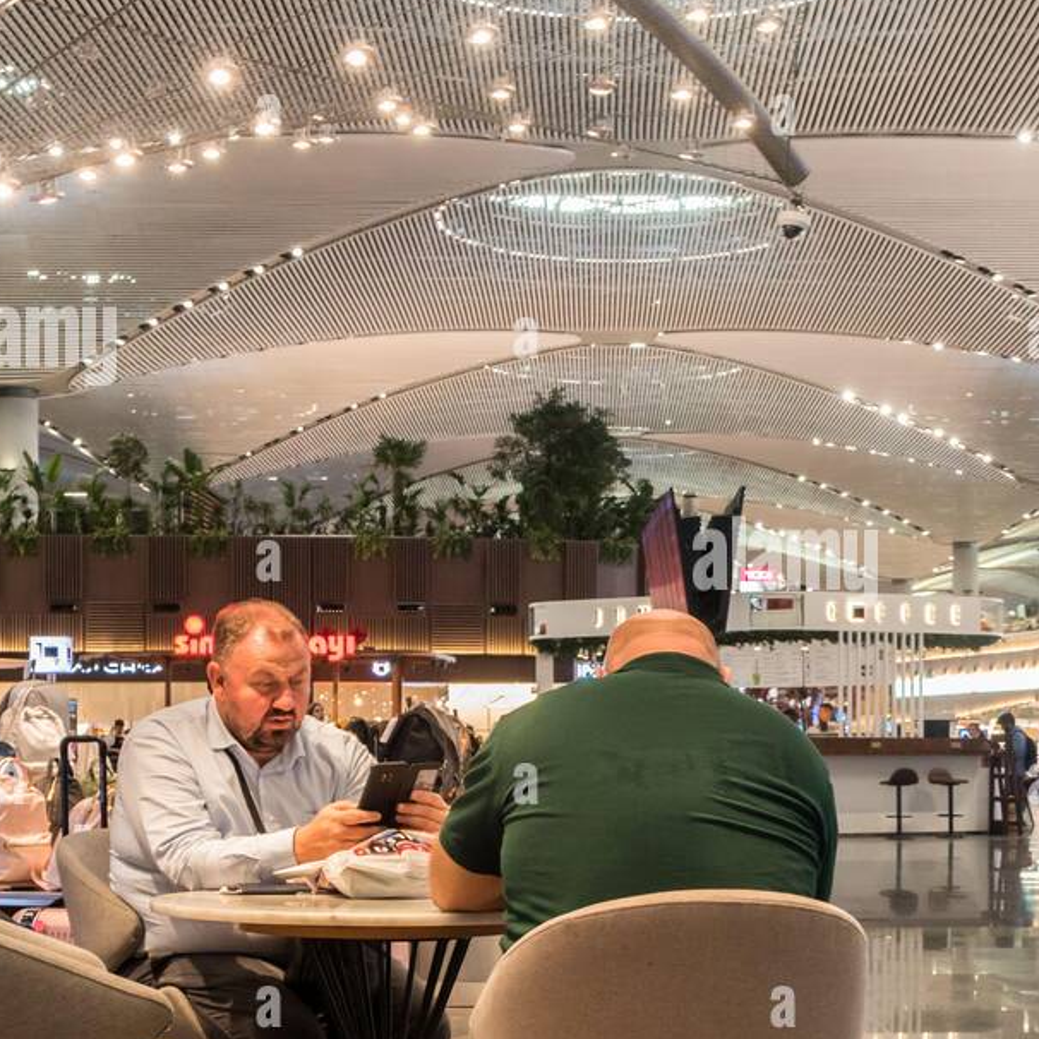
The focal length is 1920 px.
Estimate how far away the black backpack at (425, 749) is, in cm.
427.3
